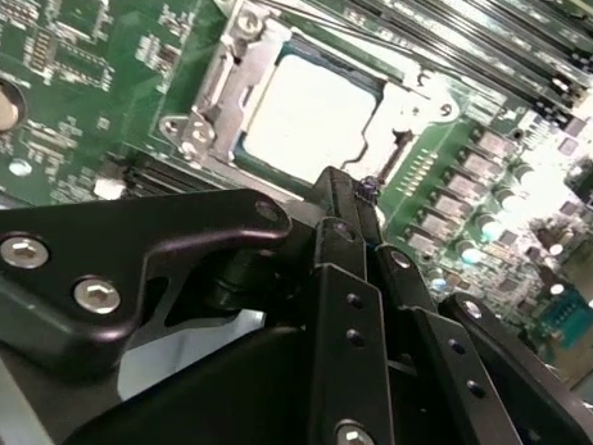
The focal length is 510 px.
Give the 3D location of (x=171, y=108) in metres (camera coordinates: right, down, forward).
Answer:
(-0.050, -0.045, 0.203)

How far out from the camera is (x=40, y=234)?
0.247ft

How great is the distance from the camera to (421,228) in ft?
0.73

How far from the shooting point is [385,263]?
0.12 metres

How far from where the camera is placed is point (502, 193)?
21.2 centimetres

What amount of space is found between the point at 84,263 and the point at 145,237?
0.01 meters

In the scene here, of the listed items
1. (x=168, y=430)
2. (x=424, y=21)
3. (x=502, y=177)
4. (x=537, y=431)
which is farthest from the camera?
(x=502, y=177)

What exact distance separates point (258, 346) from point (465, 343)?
0.04 m

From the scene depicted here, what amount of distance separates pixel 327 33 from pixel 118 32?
78mm

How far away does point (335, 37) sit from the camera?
0.611 ft

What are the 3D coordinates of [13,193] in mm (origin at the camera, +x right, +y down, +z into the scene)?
(-124, -13, 224)

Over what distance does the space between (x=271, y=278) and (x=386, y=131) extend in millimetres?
106

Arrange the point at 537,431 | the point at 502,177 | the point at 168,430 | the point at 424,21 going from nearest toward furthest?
the point at 168,430, the point at 537,431, the point at 424,21, the point at 502,177

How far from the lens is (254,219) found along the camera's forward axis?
4.16 inches

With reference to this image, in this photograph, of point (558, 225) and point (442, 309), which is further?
point (558, 225)

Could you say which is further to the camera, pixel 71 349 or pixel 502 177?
pixel 502 177

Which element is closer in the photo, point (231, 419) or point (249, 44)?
point (231, 419)

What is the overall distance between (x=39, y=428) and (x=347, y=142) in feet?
0.52

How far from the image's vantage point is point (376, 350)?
82mm

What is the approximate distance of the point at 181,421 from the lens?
64mm

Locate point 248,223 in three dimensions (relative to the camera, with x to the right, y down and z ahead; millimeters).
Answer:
(-10, 0, 103)

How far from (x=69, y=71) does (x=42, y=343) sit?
0.526 ft

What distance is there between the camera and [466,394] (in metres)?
0.08
